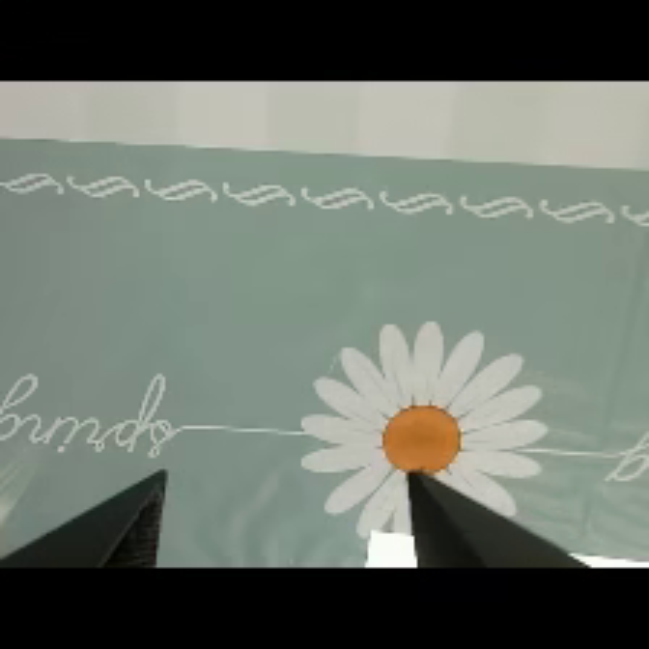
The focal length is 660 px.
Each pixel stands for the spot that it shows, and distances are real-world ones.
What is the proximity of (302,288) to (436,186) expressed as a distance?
0.075 m

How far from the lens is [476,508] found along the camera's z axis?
0.165m

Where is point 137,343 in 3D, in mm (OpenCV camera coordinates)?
(-70, -9, 324)

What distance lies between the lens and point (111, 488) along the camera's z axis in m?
0.348

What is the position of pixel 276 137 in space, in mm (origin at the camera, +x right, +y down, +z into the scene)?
(-2, -99, 295)

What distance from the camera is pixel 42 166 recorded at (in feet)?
0.989

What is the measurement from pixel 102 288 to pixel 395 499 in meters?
0.182

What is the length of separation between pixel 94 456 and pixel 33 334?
6.9 centimetres

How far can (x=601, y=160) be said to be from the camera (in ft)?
0.958

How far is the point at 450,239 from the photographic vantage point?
0.999 ft

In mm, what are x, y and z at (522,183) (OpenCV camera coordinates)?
(107, -79, 296)

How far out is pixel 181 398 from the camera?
33.2 cm

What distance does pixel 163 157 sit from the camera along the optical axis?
299 millimetres

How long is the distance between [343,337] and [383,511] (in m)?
0.097

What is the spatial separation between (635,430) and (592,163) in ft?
0.430

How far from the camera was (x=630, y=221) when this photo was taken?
0.299 m

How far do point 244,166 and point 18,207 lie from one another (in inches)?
4.18

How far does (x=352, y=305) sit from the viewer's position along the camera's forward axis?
0.315 meters
